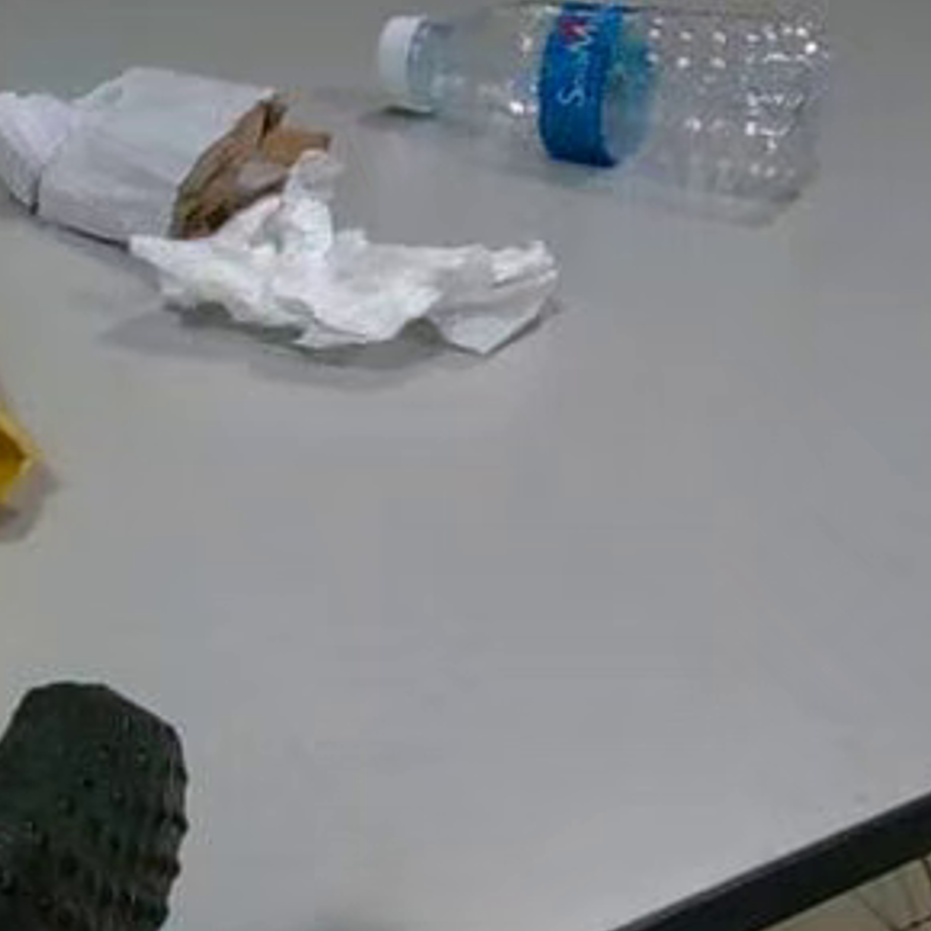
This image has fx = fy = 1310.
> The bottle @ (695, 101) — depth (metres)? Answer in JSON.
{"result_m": 0.413}
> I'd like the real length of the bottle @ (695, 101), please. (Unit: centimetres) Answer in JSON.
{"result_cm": 14.8}
